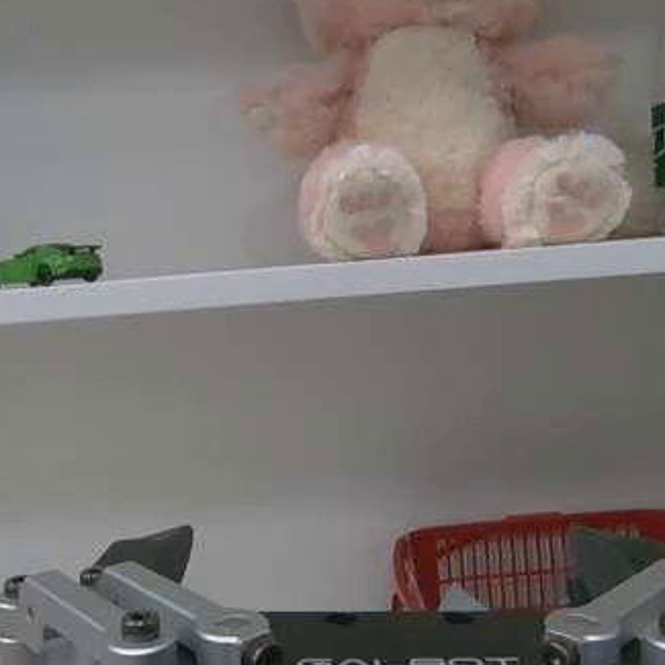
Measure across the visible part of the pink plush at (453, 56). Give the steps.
Physical size ≈ 19.9 cm
Edges: (294, 70), (596, 45)
Apparent size = √((596 − 294)² + (70 − 45)²) = 303 px
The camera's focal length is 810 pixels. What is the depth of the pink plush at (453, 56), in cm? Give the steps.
Depth = focal length × physical size ÷ apparent size = 810 × 19.9 ÷ 303 = 53.2 cm
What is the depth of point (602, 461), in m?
0.685
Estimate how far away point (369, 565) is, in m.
0.697
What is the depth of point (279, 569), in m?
0.698
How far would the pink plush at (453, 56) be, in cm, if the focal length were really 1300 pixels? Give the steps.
Depth = focal length × physical size ÷ apparent size = 1300 × 19.9 ÷ 303 = 85.4 cm
